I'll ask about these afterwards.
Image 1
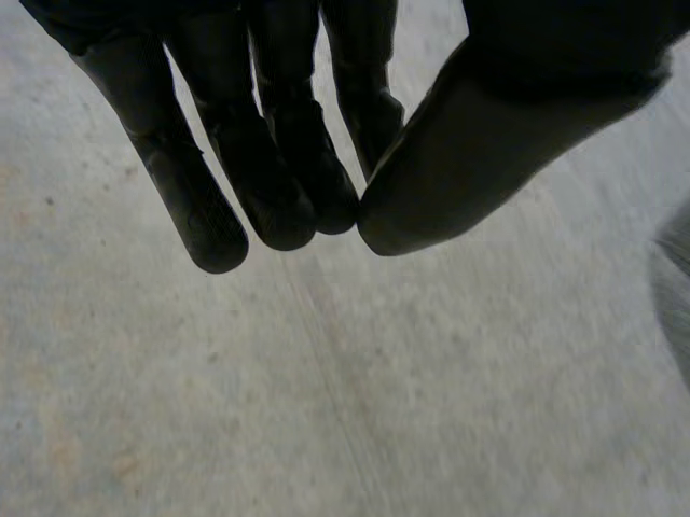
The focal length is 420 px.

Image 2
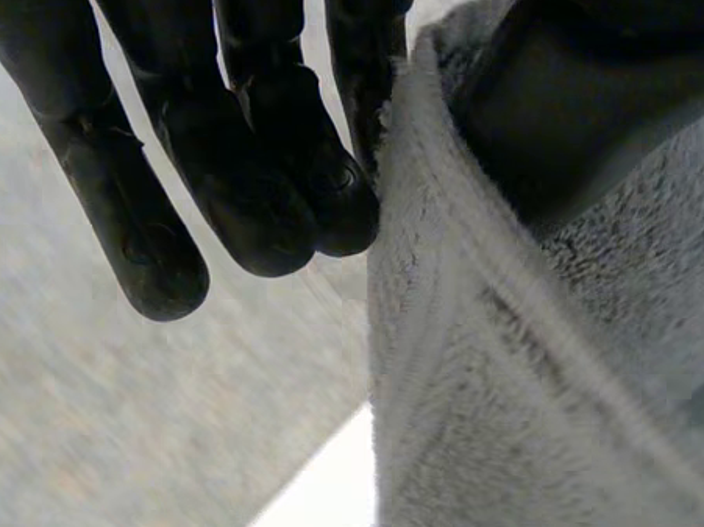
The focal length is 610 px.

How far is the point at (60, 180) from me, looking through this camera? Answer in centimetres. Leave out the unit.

57.8

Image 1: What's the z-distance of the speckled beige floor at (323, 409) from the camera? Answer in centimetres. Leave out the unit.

53.5

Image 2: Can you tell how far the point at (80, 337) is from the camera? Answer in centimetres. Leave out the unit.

55.7

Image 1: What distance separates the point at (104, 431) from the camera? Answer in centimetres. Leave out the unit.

45.4

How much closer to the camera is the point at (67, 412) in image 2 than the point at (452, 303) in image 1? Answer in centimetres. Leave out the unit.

11.6

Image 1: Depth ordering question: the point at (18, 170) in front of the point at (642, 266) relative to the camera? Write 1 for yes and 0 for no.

1

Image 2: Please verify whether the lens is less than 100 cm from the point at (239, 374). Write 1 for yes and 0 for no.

1

